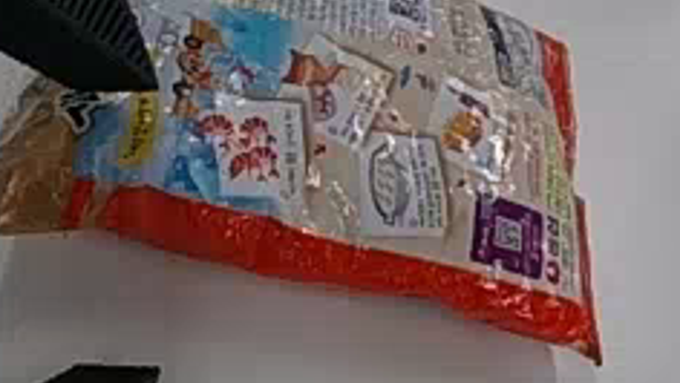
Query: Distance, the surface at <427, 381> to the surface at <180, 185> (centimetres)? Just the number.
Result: 11.0
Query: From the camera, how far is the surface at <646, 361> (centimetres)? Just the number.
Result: 25.7
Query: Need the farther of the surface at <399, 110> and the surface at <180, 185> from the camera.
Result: surface at <399, 110>
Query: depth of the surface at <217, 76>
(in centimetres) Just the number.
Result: 21.7
